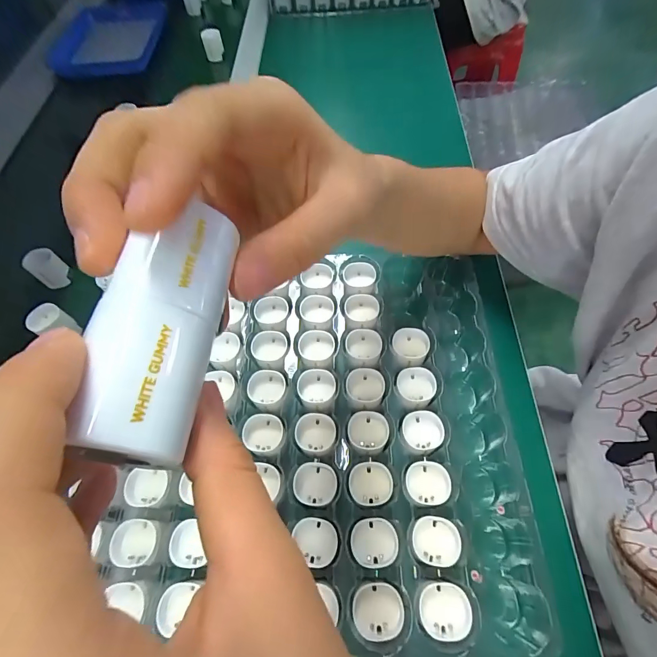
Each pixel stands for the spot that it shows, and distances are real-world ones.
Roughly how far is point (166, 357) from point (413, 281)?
1.053 ft

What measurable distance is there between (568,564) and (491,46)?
1.437 meters

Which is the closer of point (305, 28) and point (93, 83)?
point (93, 83)

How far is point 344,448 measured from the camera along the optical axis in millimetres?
275

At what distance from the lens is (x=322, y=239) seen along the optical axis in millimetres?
133

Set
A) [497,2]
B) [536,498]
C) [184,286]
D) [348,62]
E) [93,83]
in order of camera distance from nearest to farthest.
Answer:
[184,286], [536,498], [93,83], [348,62], [497,2]

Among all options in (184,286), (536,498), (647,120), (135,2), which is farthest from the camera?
(135,2)

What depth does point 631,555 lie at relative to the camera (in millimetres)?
206

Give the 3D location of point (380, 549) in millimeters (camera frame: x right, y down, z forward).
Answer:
(35, 149, 249)

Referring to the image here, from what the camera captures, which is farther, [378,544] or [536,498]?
[536,498]

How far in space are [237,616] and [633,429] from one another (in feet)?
0.891

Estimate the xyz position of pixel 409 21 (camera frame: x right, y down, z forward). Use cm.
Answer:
(16.6, -62.9, 75.7)

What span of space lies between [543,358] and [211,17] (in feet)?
3.863

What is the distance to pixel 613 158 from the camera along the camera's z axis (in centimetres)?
20.4

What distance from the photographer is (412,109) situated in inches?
43.96

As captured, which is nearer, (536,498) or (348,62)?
(536,498)

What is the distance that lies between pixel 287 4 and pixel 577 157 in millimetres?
706

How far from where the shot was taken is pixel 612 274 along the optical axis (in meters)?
0.232

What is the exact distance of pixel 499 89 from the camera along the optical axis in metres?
1.002

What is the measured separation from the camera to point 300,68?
0.877 meters

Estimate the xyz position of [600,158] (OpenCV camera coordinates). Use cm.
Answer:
(15.6, -9.8, 21.3)

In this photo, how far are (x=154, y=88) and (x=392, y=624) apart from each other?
0.786 metres

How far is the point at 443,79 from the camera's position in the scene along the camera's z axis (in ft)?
3.410
